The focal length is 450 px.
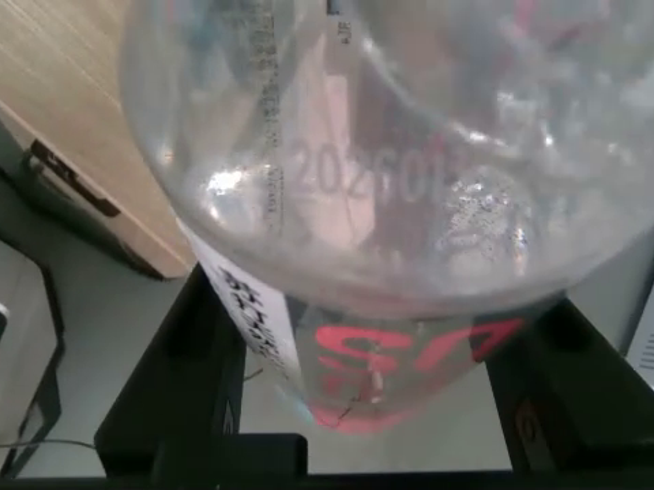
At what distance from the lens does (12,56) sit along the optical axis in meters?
0.347

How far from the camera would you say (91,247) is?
38.97 inches

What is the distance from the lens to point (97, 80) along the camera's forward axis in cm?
37.3

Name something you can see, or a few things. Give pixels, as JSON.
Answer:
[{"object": "water bottle", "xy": [427, 204]}]

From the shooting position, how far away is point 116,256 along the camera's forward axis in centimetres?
100.9

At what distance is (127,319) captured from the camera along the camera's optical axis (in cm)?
100.9

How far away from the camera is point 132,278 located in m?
1.019

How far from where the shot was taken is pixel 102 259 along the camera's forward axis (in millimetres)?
997

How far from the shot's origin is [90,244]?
98.9 cm

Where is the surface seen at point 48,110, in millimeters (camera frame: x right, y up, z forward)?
(-229, 111, 355)

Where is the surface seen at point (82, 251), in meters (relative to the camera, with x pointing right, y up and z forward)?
(-0.552, -0.014, 0.982)

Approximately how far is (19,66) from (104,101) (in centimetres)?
6.6
